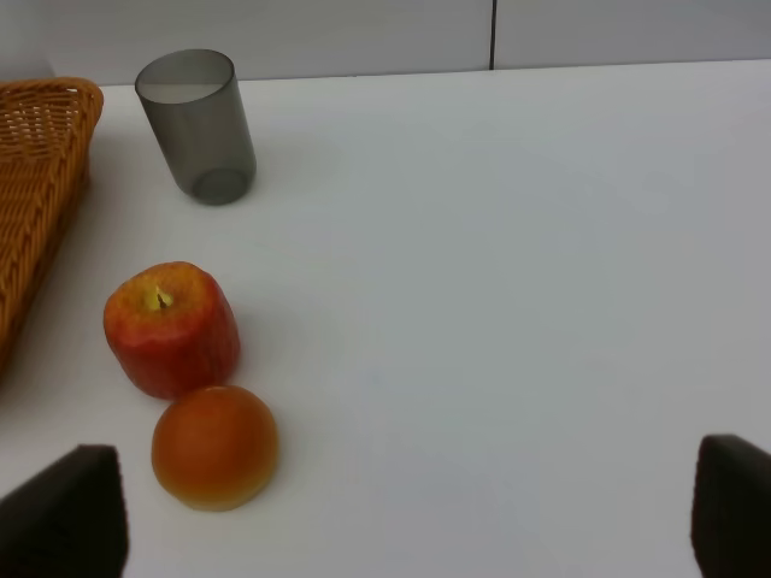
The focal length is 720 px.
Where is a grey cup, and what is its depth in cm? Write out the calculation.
Pixel: (195, 124)
Edges: (173, 52), (237, 199)
Span in pixels = sqrt((237 - 173)**2 + (199 - 52)**2) = 160 px
Real span ~ 11.1 cm
Distance = focal length * real span / span in pixels = 720 * 11.1 / 160 = 50.0 cm
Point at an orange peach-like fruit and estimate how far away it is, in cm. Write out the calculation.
Pixel: (215, 447)
Edges: (152, 447), (278, 447)
Span in pixels = 278 - 152 = 126 px
Real span ~ 6.5 cm
Distance = focal length * real span / span in pixels = 720 * 6.5 / 126 = 37.1 cm
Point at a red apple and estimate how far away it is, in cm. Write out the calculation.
Pixel: (172, 329)
Edges: (111, 350), (230, 310)
Span in pixels = sqrt((230 - 111)**2 + (350 - 310)**2) = 126 px
Real span ~ 6.7 cm
Distance = focal length * real span / span in pixels = 720 * 6.7 / 126 = 38.3 cm
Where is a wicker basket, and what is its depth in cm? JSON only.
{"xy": [36, 205], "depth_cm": 46.7}
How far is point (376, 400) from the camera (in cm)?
42.6
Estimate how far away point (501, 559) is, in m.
0.359
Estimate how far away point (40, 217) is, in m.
0.462
